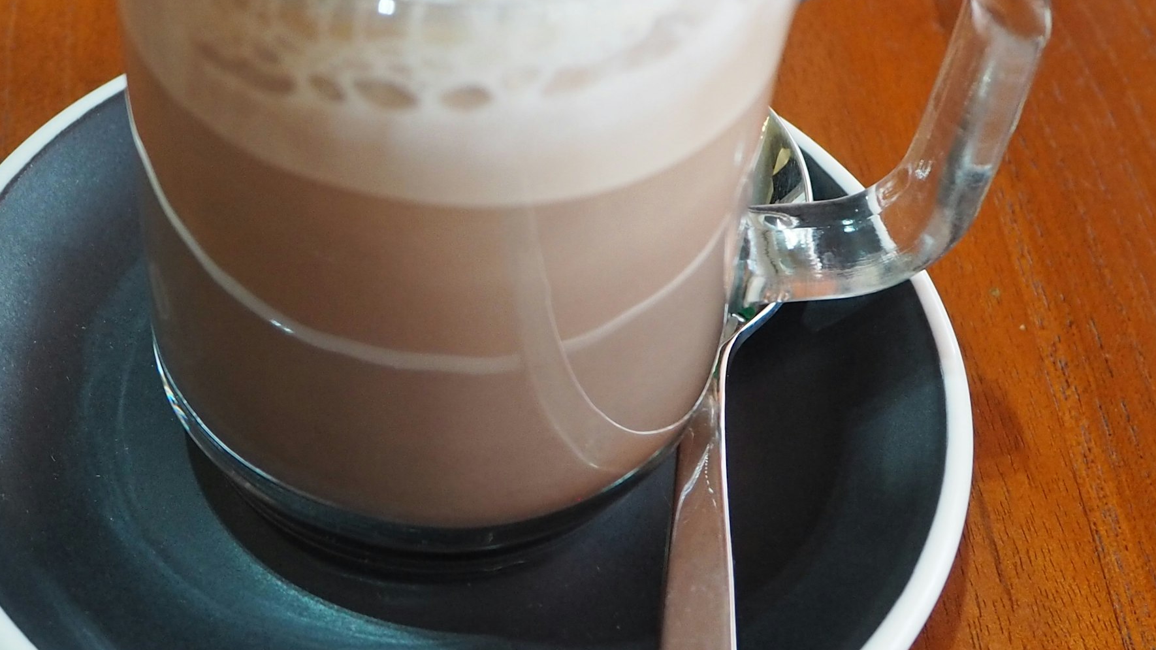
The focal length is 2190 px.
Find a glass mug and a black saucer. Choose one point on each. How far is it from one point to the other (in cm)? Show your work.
Glass mug: pixel (520, 200), depth ≈ 25.1 cm
Black saucer: pixel (357, 642), depth ≈ 29.1 cm
Offset across the image ≈ 6.1 cm
Depth offset = 29.1 - 25.1 = 4.0 cm
Distance = √(offset across the image² + depth offset²) = √(6.1² + 4.0²) = 7.3 cm
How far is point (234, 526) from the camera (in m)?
0.31
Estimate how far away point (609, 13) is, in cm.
23.2
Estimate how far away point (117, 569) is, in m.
0.29
